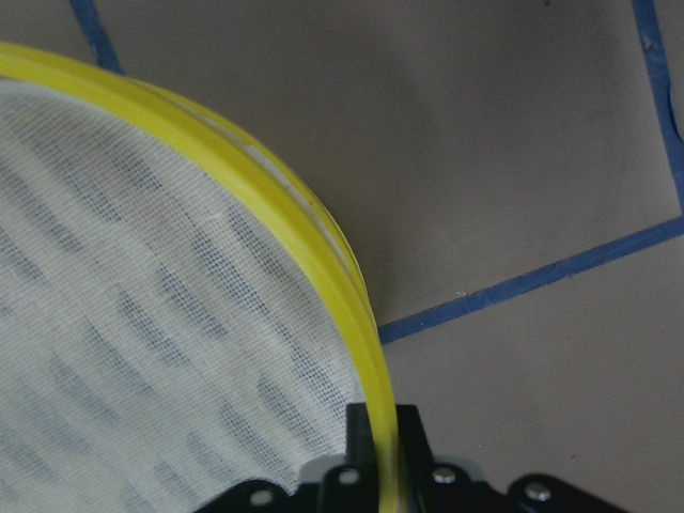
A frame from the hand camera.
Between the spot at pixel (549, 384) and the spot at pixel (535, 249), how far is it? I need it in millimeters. around 76 millimeters
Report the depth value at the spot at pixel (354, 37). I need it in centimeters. around 22.7 centimeters
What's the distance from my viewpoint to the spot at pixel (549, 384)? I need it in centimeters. around 26.9 centimeters
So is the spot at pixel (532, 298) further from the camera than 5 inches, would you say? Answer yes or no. yes
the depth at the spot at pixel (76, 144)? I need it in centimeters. around 14.1 centimeters
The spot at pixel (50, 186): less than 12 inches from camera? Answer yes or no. yes
